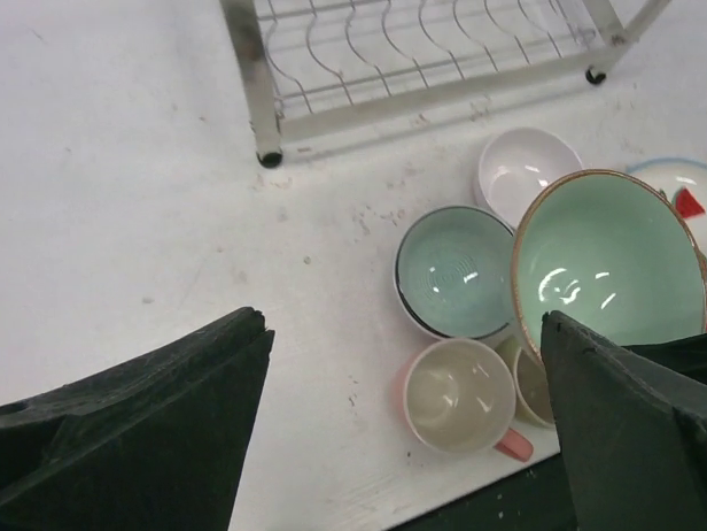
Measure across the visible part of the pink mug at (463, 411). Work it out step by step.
True size: about 8.2 cm
Edge pixels: (459, 453), (472, 341)
Apparent size = sqrt((472 - 459)^2 + (453 - 341)^2) = 113 px
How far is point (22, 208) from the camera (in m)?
0.413
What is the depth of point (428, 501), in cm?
42.3
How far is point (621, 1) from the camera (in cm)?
61.5
